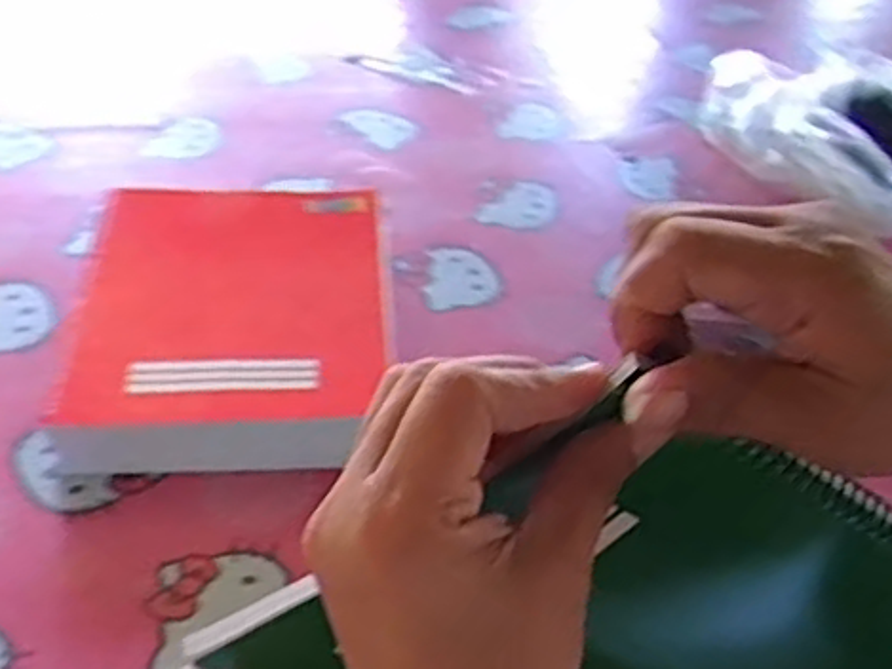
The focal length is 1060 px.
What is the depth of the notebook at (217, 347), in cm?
72.2
